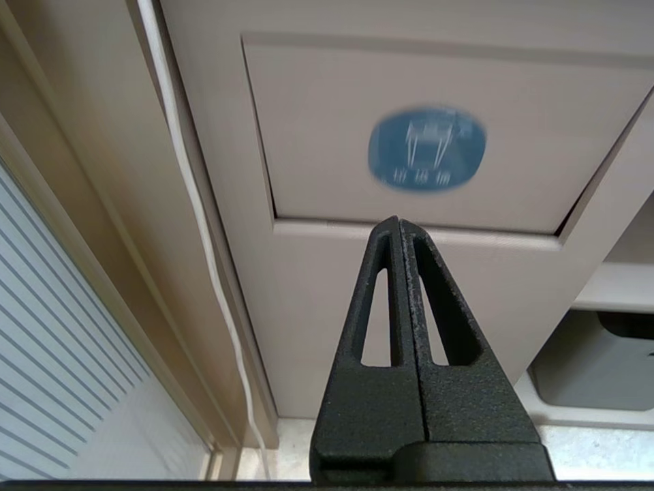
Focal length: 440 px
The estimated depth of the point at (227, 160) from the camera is 41.5 cm.
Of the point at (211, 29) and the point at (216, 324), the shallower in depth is the point at (211, 29).
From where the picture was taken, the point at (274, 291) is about 57.8 cm away.
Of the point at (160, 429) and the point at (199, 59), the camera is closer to the point at (199, 59).
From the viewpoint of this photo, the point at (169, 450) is 58.8 cm away.
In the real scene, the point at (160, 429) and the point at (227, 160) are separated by 35.6 cm, point to point.
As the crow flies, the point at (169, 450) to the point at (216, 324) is 18.2 cm.
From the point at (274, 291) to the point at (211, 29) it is 33.4 cm.
